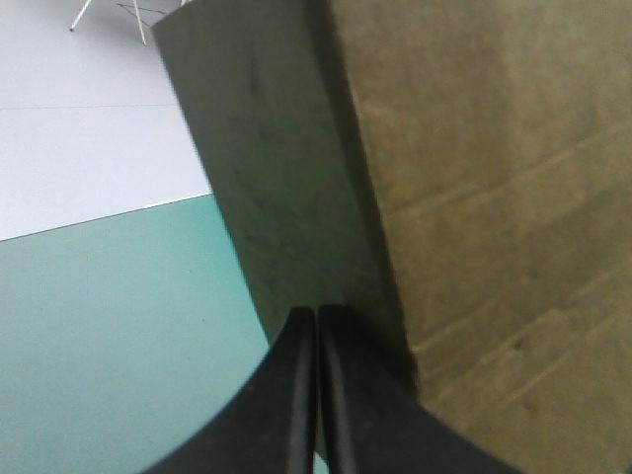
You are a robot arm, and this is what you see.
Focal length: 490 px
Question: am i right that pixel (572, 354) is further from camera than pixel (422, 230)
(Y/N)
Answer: Y

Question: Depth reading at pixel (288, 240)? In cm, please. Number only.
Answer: 13.0

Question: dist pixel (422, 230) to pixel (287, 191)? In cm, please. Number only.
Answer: 3.6

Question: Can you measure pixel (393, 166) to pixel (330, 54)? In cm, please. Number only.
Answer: 2.3

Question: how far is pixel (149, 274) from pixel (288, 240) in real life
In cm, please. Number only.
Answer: 52.3

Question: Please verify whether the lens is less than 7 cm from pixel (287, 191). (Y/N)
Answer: N

